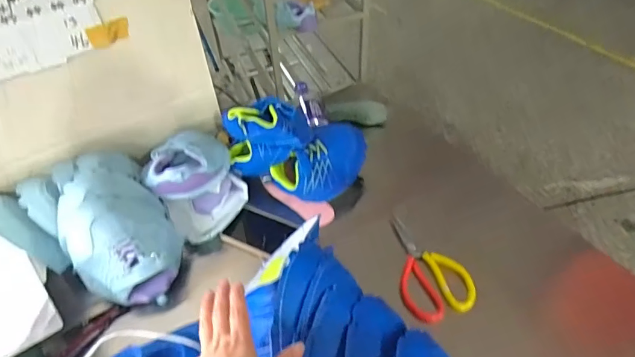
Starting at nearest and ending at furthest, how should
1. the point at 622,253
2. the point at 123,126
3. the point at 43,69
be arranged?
the point at 43,69 < the point at 123,126 < the point at 622,253

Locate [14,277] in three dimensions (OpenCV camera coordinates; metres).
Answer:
(-0.536, 0.174, 0.741)

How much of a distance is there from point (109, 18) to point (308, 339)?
54.7cm

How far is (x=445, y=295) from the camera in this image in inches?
25.93

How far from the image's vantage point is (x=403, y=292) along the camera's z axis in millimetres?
661

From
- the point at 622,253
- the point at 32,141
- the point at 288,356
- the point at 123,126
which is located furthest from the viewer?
the point at 622,253

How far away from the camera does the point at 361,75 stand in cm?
135.9

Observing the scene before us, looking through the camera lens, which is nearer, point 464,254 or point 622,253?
point 464,254

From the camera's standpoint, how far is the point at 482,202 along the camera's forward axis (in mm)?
789

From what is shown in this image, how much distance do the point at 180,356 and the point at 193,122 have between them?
46.7 cm

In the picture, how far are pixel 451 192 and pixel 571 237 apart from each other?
0.705ft

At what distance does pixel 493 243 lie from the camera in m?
0.763

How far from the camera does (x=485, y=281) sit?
0.760 meters

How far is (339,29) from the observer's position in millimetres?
1542

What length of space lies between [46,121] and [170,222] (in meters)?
0.256

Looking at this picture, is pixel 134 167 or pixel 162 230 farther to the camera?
pixel 134 167

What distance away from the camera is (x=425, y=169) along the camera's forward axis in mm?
862

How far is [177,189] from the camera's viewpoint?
714mm

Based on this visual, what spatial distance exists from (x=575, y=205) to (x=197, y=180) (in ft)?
5.474

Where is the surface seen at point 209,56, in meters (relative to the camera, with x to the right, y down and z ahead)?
(-0.632, -0.710, 2.453)

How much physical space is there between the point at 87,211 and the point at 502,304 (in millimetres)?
701

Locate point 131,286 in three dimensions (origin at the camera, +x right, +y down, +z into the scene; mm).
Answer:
(-288, 167, 648)

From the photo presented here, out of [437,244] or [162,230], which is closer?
[162,230]
